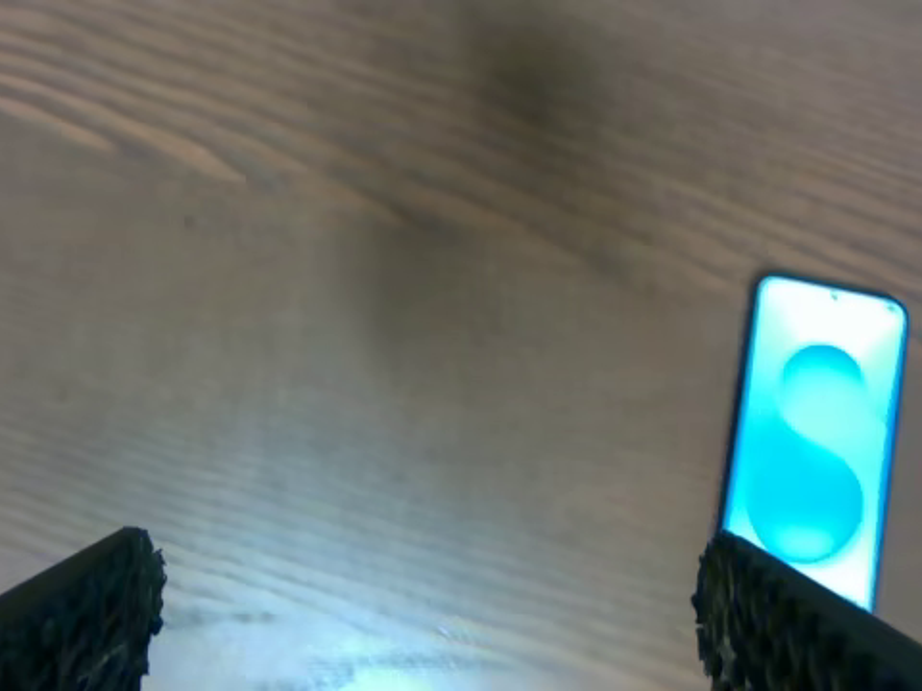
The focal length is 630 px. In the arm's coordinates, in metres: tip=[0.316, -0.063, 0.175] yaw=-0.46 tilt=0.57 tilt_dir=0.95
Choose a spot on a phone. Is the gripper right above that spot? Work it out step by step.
Phone: at (811, 442)
Where the gripper would land: (388, 464)
Gap right in the picture ≈ 0.192 m
Gap up in the picture ≈ 0.010 m
Picture right, in the arm's axes = (cos(yaw), sin(yaw)) = (cos(-0.46), sin(-0.46)) = (0.896, -0.444)
Picture up, in the arm's axes = (-sin(yaw), cos(yaw)) = (0.444, 0.896)
Move = gap right × picture right + gap up × picture up = 0.192 × (0.896, -0.444) + 0.010 × (0.444, 0.896) = (0.176, -0.076) m
New position = tip + move = (0.316, -0.063) + (0.176, -0.076) = (0.492, -0.139) m
Distance to move = √(0.176² + (-0.076)²) = 0.192 m
Lined up (within 0.02 m)? 0.192 ≥ 0.02, so no
